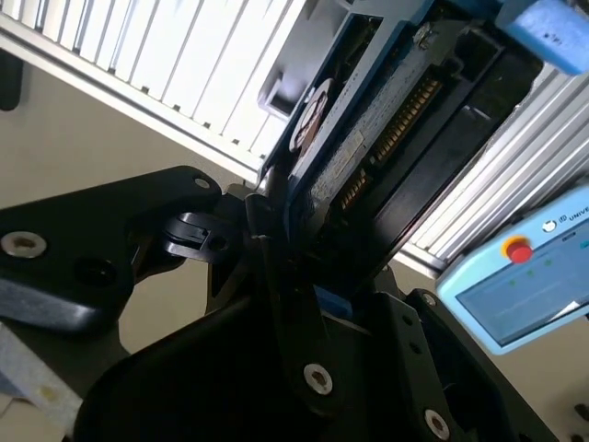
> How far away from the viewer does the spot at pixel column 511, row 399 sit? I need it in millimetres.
It's roughly 86 millimetres from the lens.
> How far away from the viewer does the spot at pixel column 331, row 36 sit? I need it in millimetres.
It's roughly 388 millimetres from the lens.
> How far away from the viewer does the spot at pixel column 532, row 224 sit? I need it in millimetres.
It's roughly 474 millimetres from the lens.
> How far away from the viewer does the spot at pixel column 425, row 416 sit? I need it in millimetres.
It's roughly 68 millimetres from the lens.
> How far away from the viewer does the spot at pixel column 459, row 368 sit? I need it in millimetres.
It's roughly 95 millimetres from the lens.
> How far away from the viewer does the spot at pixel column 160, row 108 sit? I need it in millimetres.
It's roughly 436 millimetres from the lens.
